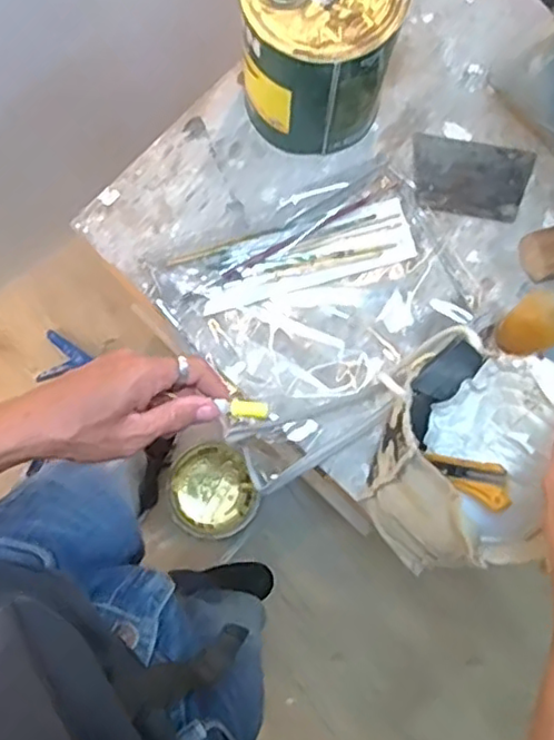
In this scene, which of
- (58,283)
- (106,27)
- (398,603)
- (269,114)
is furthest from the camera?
(58,283)

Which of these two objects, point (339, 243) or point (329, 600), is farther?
point (329, 600)

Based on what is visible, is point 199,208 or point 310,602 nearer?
point 199,208

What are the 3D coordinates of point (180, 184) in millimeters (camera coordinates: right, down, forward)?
(-116, -225, 814)

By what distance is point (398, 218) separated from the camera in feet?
2.616

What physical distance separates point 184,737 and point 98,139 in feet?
3.284

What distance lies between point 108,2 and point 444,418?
0.768 meters

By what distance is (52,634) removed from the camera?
1.154 ft

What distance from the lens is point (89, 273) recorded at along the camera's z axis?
149.4cm

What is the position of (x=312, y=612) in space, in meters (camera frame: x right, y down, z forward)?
(0.068, 0.472, 1.358)

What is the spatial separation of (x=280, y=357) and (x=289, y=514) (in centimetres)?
64.3

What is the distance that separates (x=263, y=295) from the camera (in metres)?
0.792

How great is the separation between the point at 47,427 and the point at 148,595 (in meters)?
0.166

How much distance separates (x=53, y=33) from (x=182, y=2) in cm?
22.5

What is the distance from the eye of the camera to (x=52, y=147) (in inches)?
44.34

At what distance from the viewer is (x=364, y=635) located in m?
1.332

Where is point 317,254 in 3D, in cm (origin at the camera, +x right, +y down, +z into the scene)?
(4.7, -13.6, 79.4)

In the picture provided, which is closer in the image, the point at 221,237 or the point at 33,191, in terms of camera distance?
the point at 221,237

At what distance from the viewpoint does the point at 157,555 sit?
52.84 inches

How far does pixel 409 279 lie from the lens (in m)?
0.787

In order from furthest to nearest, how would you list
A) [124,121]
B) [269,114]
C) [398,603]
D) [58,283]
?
[58,283], [398,603], [124,121], [269,114]

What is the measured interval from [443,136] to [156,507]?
90.8 centimetres

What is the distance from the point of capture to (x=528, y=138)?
814 mm
